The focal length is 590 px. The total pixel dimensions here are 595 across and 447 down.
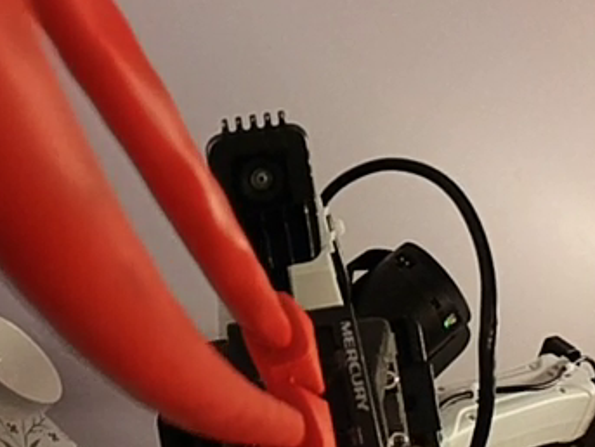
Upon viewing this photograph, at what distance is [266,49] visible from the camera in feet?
2.281

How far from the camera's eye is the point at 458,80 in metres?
0.717

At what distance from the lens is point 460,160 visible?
2.354ft

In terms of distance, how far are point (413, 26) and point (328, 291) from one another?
23.07 inches

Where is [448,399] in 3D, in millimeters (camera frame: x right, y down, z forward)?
(95, 114, 361)

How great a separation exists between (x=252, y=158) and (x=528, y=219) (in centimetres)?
61.0

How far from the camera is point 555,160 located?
729 millimetres

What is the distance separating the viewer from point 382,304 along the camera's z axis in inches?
11.37

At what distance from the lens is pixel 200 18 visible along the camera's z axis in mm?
687

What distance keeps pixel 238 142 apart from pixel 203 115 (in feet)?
1.663

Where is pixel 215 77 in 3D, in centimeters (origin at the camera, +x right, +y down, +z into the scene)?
(-9.9, -17.5, 69.0)

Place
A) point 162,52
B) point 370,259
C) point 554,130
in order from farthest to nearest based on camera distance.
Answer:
1. point 554,130
2. point 162,52
3. point 370,259

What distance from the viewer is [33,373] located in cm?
56.6

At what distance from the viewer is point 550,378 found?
40.6cm

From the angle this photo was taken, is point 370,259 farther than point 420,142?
No

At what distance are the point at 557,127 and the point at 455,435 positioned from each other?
53.1cm

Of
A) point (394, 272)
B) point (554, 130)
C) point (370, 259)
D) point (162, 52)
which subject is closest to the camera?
point (394, 272)

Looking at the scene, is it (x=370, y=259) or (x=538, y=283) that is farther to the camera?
(x=538, y=283)

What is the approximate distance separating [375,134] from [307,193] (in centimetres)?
52.2

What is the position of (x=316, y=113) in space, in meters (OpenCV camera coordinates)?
(0.023, -0.132, 0.701)

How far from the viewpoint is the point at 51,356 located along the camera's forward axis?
0.674 metres

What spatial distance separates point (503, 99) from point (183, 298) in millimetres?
475

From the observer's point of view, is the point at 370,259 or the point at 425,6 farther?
the point at 425,6
